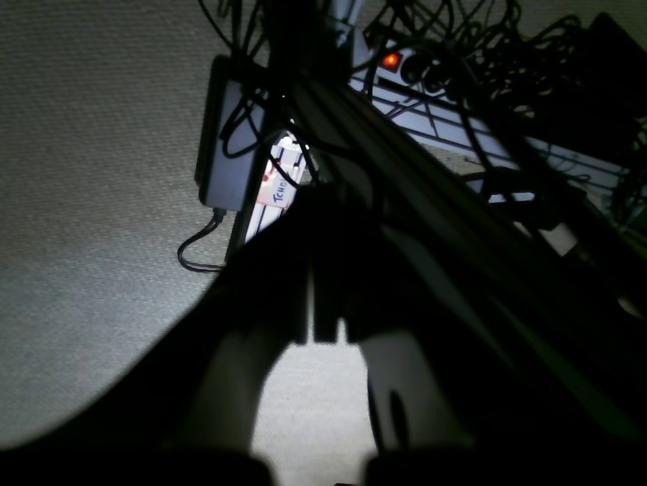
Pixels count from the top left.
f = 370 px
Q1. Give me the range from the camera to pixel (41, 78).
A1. 22 in

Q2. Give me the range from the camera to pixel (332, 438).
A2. 47 in

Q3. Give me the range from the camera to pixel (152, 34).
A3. 22 in

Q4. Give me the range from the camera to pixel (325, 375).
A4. 40 in

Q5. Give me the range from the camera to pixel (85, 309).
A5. 30 in

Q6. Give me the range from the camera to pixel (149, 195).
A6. 26 in

